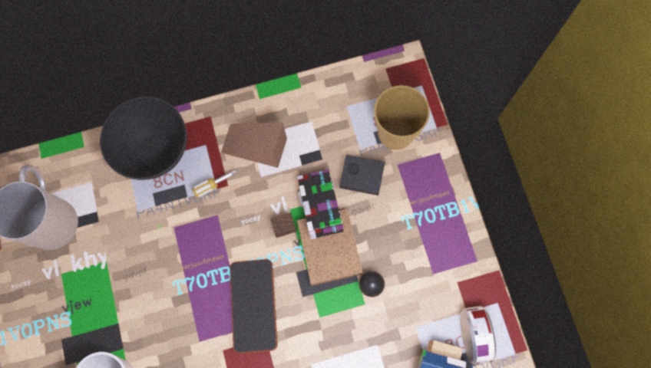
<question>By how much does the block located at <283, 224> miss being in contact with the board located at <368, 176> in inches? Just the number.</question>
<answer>4</answer>
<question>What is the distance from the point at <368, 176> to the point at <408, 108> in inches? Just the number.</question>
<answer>5</answer>
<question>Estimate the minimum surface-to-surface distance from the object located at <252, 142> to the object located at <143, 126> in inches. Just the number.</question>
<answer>3</answer>
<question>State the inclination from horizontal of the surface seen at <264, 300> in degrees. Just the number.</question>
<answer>0</answer>
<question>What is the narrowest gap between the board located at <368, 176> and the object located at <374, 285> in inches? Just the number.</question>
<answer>5</answer>
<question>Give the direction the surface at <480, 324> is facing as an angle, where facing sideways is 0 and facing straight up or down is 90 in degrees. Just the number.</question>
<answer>69</answer>
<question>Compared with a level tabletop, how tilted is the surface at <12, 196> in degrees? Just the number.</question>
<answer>90</answer>
